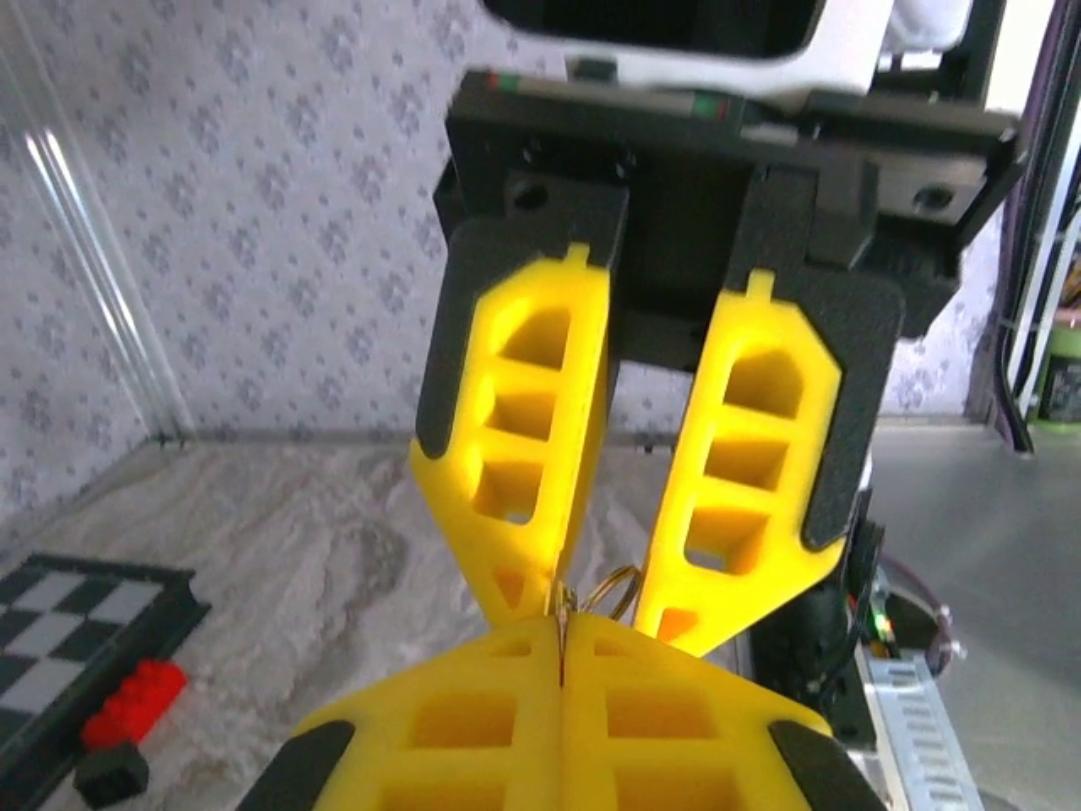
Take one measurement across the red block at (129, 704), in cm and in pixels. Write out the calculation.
True size ≈ 3.6 cm
Endpoints: (116, 693), (153, 726)
Size in the image = √((153 - 116)² + (726 - 693)²) = 50 px
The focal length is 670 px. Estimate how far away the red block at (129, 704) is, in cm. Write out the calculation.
Depth = focal length · true size / size in the image = 670 · 3.6 / 50 = 48.2 cm
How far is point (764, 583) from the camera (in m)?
0.094
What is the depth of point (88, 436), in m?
0.801
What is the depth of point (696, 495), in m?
0.096
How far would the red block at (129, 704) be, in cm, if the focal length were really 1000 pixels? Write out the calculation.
Depth = focal length · true size / size in the image = 1000 · 3.6 / 50 = 72.0 cm
